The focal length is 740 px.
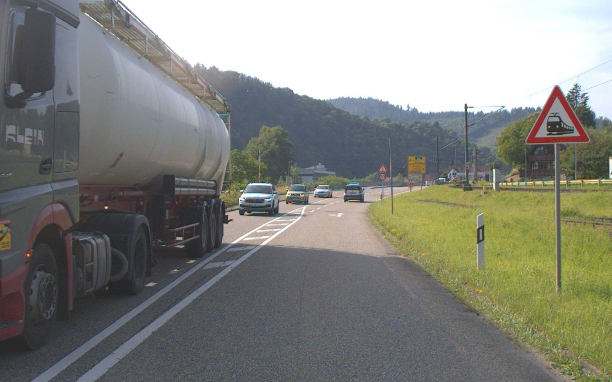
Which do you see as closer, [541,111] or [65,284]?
[65,284]

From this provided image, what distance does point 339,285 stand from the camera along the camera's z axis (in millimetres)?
11609

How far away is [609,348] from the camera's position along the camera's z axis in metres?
6.19

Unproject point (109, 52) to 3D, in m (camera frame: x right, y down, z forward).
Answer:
(-2.62, -1.76, 9.88)

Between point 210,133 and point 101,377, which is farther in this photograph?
point 210,133

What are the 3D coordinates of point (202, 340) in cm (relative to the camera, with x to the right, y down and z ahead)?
(-102, 141, 731)

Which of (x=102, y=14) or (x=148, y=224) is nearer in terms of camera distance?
(x=102, y=14)

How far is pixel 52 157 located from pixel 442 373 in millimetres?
4067

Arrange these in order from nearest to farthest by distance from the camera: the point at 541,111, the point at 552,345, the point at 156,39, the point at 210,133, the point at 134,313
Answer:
the point at 552,345 < the point at 134,313 < the point at 541,111 < the point at 156,39 < the point at 210,133

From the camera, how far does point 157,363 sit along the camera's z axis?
6.37 m

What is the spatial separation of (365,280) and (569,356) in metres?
5.79

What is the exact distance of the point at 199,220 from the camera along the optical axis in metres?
15.5

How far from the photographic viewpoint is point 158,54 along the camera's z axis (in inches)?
517

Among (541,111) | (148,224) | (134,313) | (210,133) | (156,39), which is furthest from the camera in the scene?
(210,133)

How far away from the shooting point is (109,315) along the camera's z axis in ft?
28.2

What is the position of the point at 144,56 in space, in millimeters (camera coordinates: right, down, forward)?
(-2676, -2129, 12314)

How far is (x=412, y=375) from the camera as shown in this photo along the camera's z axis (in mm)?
6008

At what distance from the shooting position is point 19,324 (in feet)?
21.6

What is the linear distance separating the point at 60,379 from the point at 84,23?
385 cm

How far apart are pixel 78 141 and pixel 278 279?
205 inches

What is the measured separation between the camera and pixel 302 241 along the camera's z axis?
20.5 meters

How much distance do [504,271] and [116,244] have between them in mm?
5681

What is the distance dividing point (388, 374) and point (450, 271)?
21.3ft
